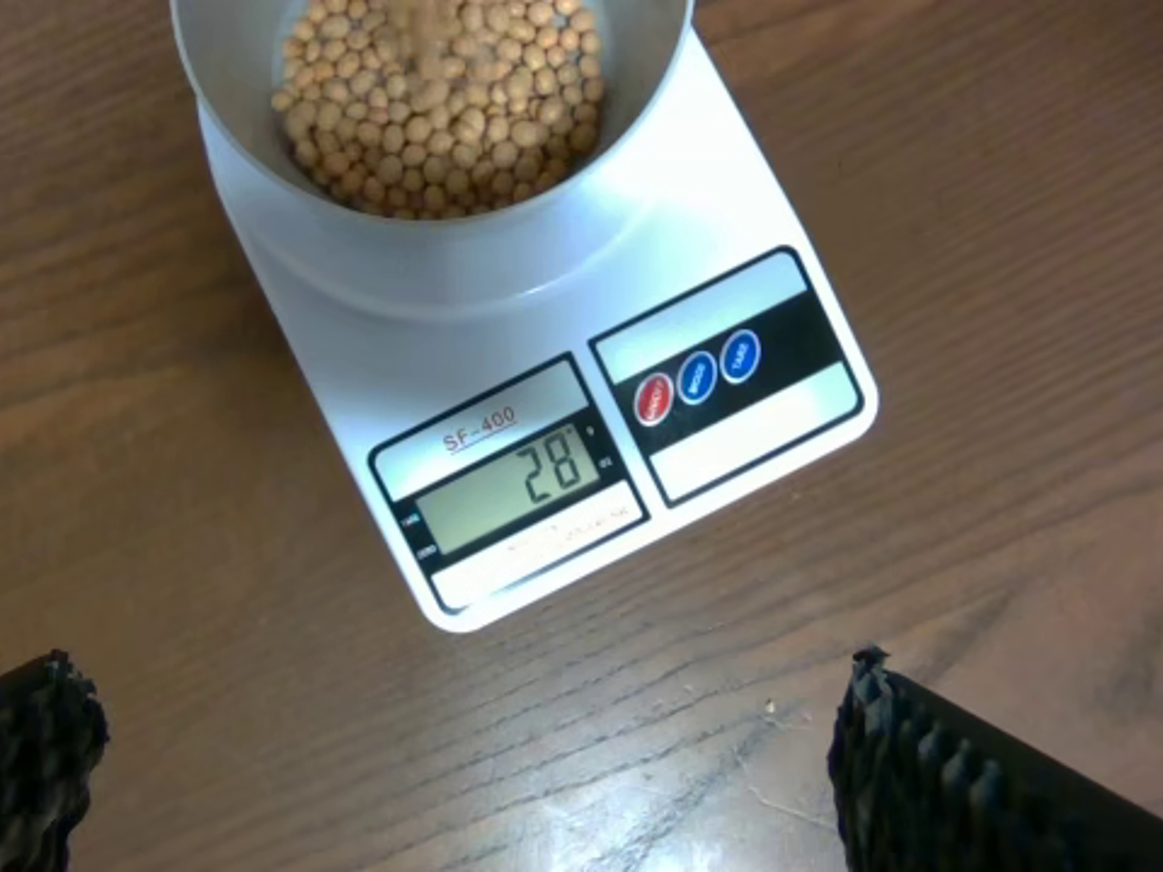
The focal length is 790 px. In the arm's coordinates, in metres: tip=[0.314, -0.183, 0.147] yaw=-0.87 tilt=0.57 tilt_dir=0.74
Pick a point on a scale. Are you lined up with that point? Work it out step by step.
Scale: pixel (580, 374)
Spot straight below the gripper: (478, 604)
Offset right in the picture ≈ 0.030 m
Offset up in the picture ≈ 0.068 m
Picture right, in the arm's axes = (cos(yaw), sin(yaw)) = (cos(-0.87), sin(-0.87)) = (0.645, -0.764)
Picture up, in the arm's axes = (-sin(yaw), cos(yaw)) = (0.764, 0.645)
Move = offset right × picture right + offset up × picture up = 0.030 × (0.645, -0.764) + 0.068 × (0.764, 0.645) = (0.071, 0.021) m
New position = tip + move = (0.314, -0.183) + (0.071, 0.021) = (0.385, -0.162) m
Length of the move = √(0.071² + 0.021²) = 0.074 m
Lined up (within 0.02 m)? 0.074 ≥ 0.02, so no
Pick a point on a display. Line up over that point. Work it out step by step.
Display: pixel (543, 471)
Spot straight below the gripper: (478, 604)
Offset right in the picture ≈ 0.019 m
Offset up in the picture ≈ 0.039 m
Picture right, in the arm's axes = (cos(yaw), sin(yaw)) = (cos(-0.87), sin(-0.87)) = (0.645, -0.764)
Picture up, in the arm's axes = (-sin(yaw), cos(yaw)) = (0.764, 0.645)
Move = offset right × picture right + offset up × picture up = 0.019 × (0.645, -0.764) + 0.039 × (0.764, 0.645) = (0.042, 0.011) m
New position = tip + move = (0.314, -0.183) + (0.042, 0.011) = (0.356, -0.172) m
Length of the move = √(0.042² + 0.011²) = 0.043 m
Lined up before the move (within 0.02 m)? 0.043 ≥ 0.02, so no
